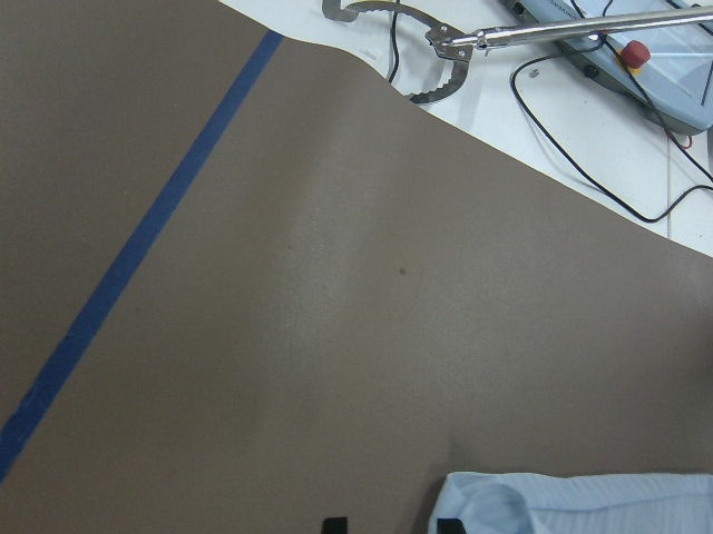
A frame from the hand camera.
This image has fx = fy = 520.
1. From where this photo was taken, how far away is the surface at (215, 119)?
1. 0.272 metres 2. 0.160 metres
1
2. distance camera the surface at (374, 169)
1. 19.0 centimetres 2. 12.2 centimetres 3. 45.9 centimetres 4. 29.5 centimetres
4
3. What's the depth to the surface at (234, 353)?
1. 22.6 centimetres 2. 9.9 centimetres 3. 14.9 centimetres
1
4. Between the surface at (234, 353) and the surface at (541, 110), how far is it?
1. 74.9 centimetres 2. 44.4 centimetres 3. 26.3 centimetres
2
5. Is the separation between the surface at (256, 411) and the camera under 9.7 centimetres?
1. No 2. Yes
1
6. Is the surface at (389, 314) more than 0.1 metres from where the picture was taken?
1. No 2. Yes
2
